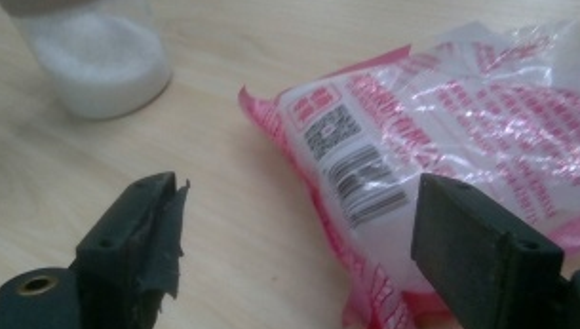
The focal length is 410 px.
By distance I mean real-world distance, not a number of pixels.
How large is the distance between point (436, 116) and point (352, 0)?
0.232 metres

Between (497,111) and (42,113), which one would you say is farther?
(42,113)

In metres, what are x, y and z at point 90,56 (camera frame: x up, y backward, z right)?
(0.064, -0.236, -0.118)

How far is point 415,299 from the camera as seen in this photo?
0.143 m

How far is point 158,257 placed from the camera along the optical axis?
0.245 ft

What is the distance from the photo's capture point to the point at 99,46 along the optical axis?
0.773 feet

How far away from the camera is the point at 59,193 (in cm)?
22.8

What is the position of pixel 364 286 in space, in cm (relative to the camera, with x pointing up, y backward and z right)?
(-3.9, -13.4, 2.4)

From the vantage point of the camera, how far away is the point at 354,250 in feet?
0.454

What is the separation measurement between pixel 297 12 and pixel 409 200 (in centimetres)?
25.3

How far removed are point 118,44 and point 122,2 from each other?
0.079 feet

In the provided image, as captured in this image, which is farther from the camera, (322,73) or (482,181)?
(322,73)

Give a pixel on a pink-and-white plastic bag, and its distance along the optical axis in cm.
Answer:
(472,134), 14.2 cm

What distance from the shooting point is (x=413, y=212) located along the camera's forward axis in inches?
5.33

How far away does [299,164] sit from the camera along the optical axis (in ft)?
0.598

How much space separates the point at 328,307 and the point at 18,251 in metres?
0.160

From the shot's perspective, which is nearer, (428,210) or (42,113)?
(428,210)

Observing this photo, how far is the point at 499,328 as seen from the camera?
0.069m
